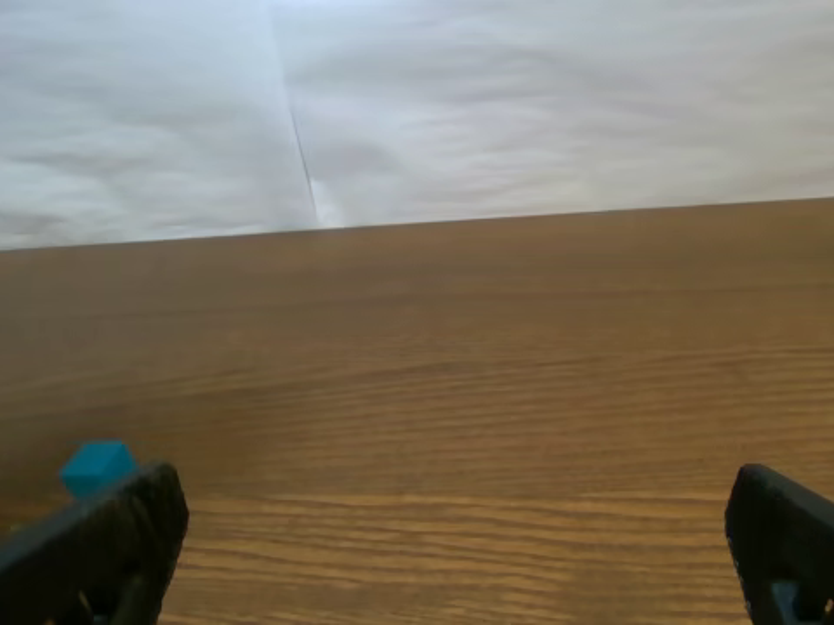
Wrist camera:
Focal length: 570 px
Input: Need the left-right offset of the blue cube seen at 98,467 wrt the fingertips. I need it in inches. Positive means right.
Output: -8.3
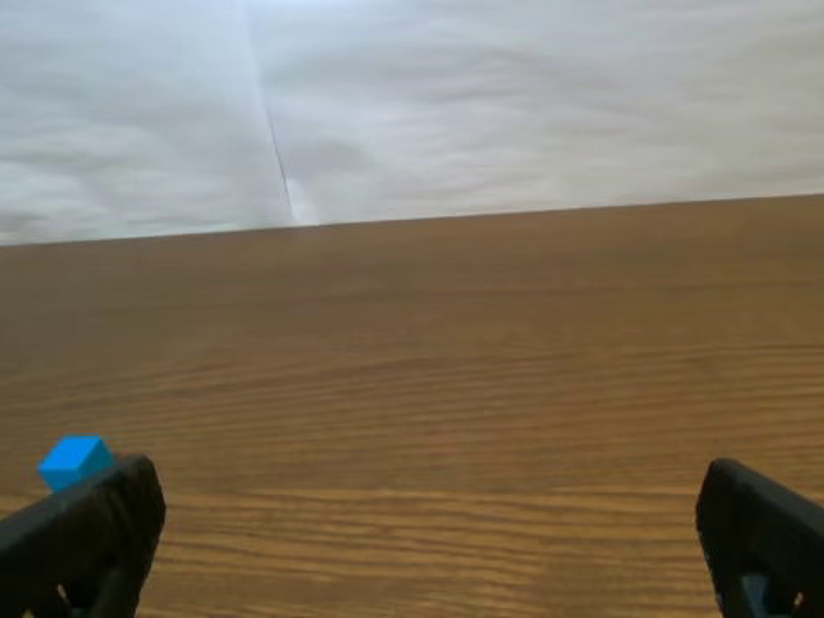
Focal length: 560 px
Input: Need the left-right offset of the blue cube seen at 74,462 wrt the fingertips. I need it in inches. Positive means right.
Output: -8.3
